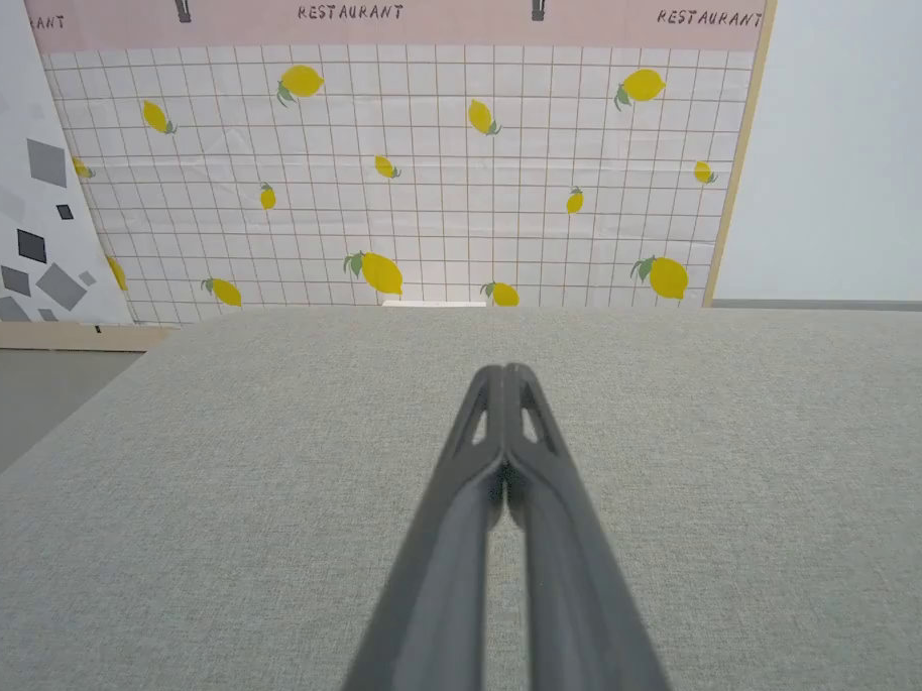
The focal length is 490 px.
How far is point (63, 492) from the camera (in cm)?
29.4
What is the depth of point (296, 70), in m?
0.842
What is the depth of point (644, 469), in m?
0.290
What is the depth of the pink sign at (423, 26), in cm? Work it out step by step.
Actual size: about 123.6 cm
Edge pixels: (32, 26), (760, 26)
Size in the image = 760 - 32 = 728 px
Depth = focal length * actual size / size in the image = 490 * 123.6 / 728 = 83.2 cm
